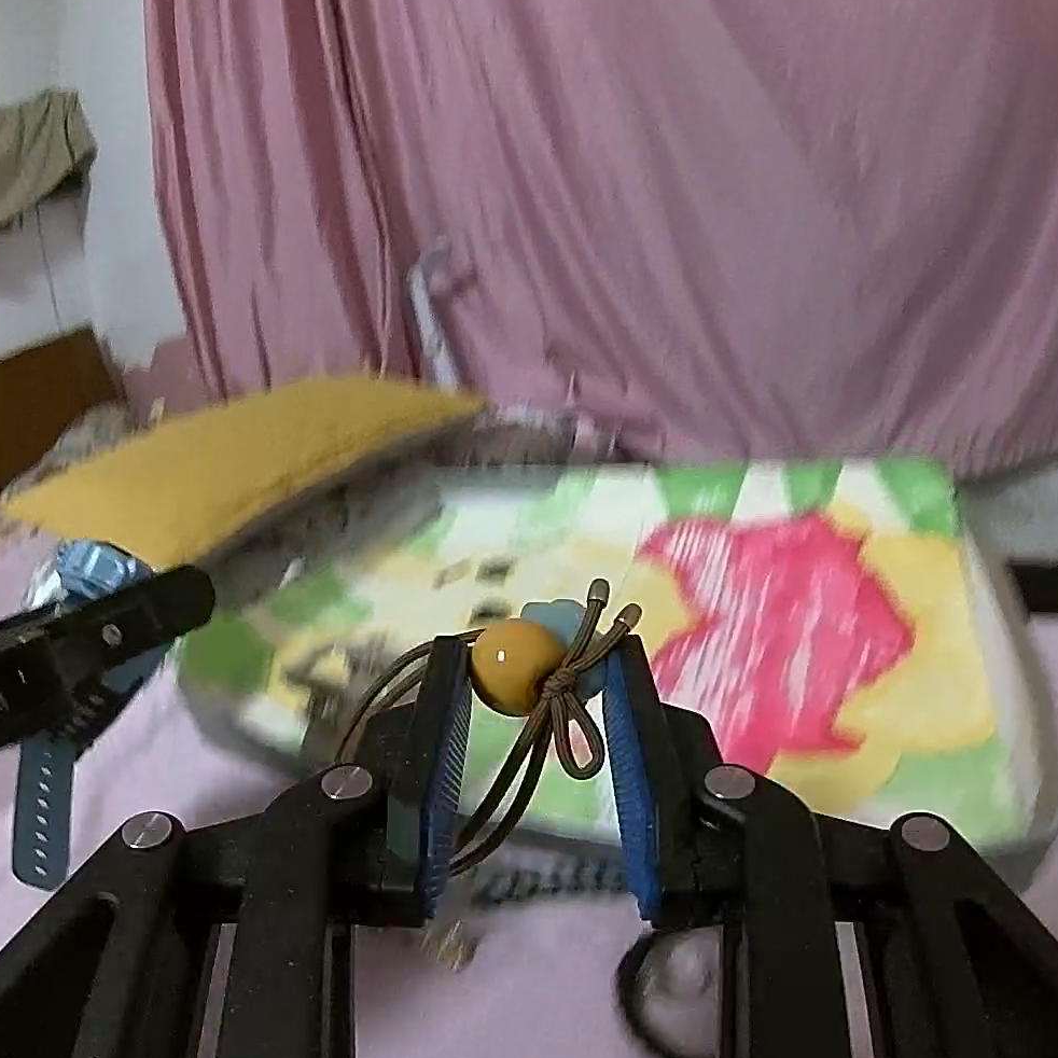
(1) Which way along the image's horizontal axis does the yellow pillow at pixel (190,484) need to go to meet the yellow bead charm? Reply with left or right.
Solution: right
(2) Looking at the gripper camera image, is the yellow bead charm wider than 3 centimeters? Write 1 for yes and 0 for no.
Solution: 0
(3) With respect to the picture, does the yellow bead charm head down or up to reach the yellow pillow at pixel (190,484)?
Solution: up
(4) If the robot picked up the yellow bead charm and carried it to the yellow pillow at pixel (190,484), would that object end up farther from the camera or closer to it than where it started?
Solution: farther
